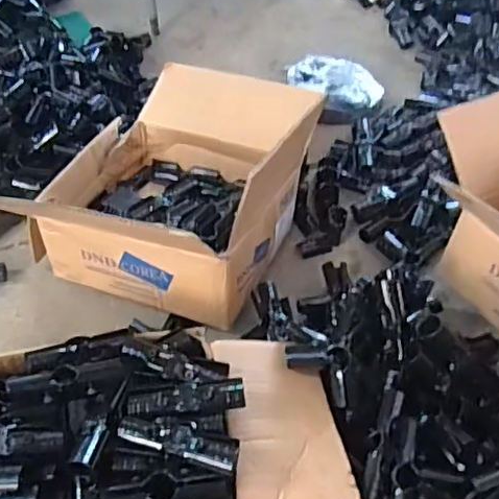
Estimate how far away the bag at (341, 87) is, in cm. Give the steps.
Opposite edges: (286, 75), (384, 90)
Physical span ≈ 20.5 cm
Span in pixels = √((384 − 286)² + (90 − 75)²) = 99 px
Focal length ≈ 620 px
Depth = focal length × physical span ÷ span in pixels = 620 × 20.5 ÷ 99 = 128.4 cm
